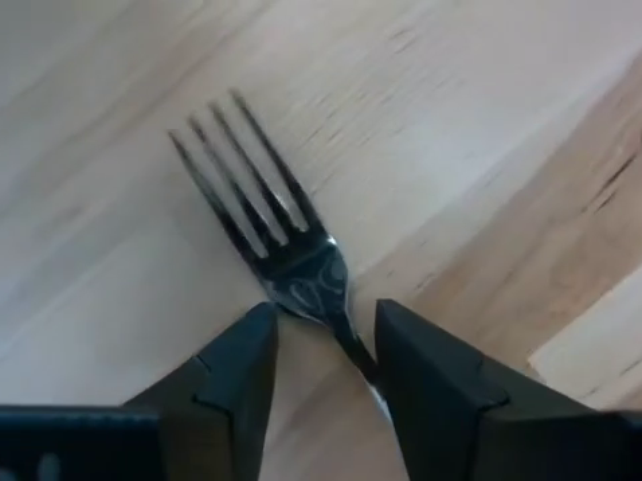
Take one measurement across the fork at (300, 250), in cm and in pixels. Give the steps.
Physical span: about 1.9 cm
Edge pixels: (257, 279), (327, 233)
Span in pixels = sqrt((327 - 257)^2 + (279 - 233)^2) = 84 px
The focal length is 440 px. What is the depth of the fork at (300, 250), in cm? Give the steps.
Distance from the camera = focal length * physical span / span in pixels = 440 * 1.9 / 84 = 10.0 cm
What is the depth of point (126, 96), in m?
0.096
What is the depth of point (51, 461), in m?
0.035
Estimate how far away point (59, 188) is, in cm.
9.6
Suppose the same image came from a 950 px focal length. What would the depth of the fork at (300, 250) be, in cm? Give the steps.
Distance from the camera = focal length * physical span / span in pixels = 950 * 1.9 / 84 = 21.5 cm
